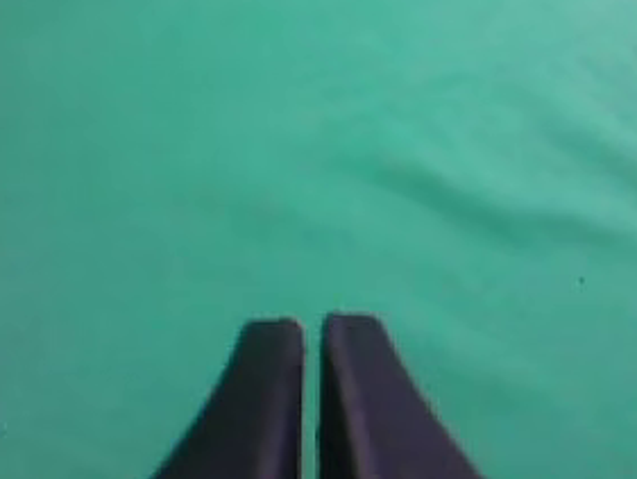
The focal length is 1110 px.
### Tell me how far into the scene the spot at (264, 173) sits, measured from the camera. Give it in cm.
Looks like 41.0cm.

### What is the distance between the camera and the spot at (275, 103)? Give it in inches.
Roughly 16.8in.

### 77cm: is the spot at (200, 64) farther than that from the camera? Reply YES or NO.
NO

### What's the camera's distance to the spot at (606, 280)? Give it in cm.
About 38.6cm.

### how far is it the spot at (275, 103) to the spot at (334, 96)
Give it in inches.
They're about 0.9in apart.

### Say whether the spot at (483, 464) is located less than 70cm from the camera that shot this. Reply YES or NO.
YES

